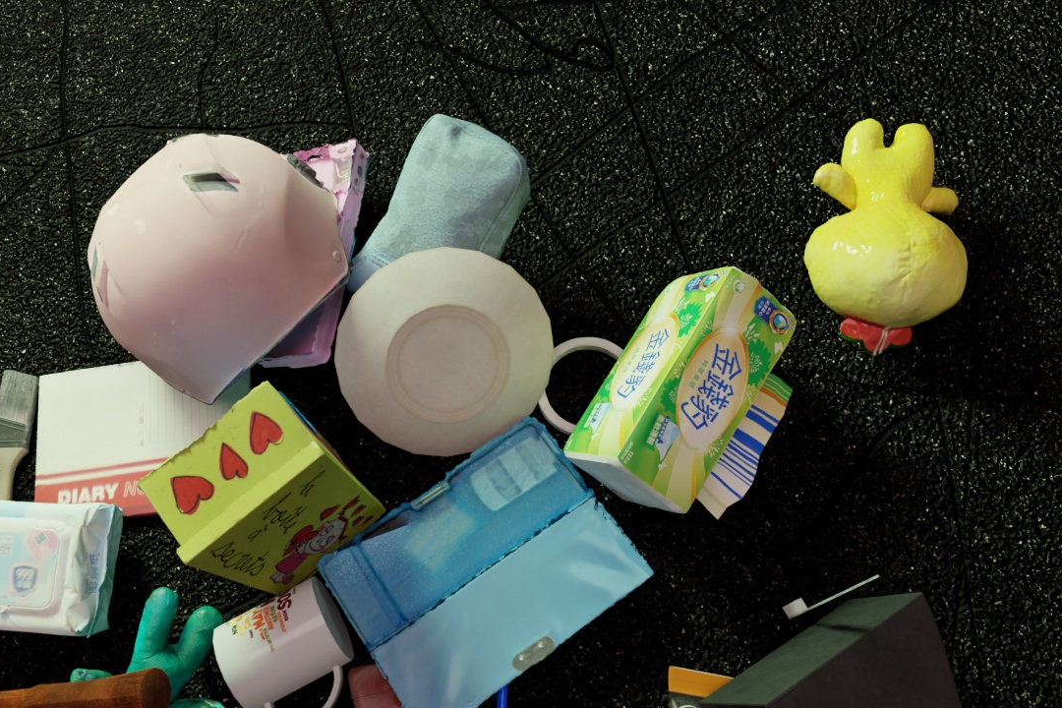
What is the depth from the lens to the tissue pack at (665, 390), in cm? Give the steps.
Edge pixels: (752, 277), (616, 495)
Actual size across the view ≈ 21.4 cm
Size in the image = √((752 - 616)² + (495 - 277)²) = 257 px
Focal length ≈ 900 px
Distance = focal length × actual size / size in the image = 900 × 21.4 / 257 = 74.9 cm
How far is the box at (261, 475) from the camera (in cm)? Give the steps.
Edge pixels: (183, 563), (327, 442)
Actual size across the view ≈ 14.7 cm
Size in the image = √((327 - 183)² + (563 - 442)²) = 188 px
Distance = focal length × actual size / size in the image = 900 × 14.7 / 188 = 70.4 cm
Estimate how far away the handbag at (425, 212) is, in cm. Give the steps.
Edge pixels: (445, 115), (353, 291)
Actual size across the view ≈ 18.0 cm
Size in the image = √((445 - 353)² + (291 - 115)²) = 199 px
Distance = focal length × actual size / size in the image = 900 × 18.0 / 199 = 81.4 cm
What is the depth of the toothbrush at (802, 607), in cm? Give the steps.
Edge pixels: (785, 616), (877, 574)
Actual size across the view ≈ 7.3 cm
Size in the image = √((877 - 785)² + (616 - 574)²) = 101 px
Distance = focal length × actual size / size in the image = 900 × 7.3 / 101 = 65.0 cm
